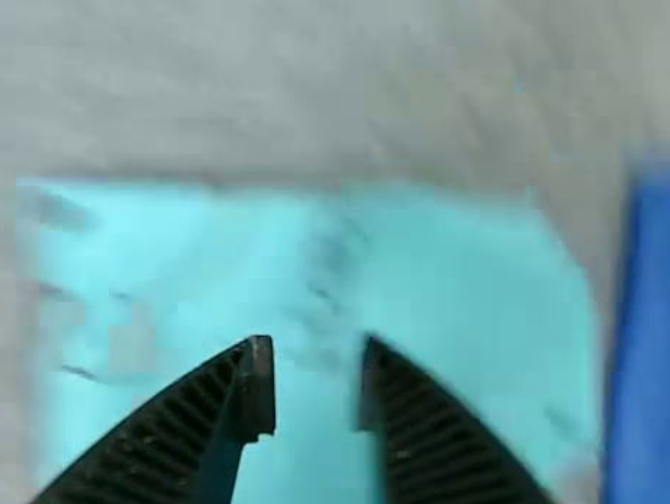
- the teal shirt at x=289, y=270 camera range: 8 inches
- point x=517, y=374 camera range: 9 inches
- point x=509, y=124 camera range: 9 inches
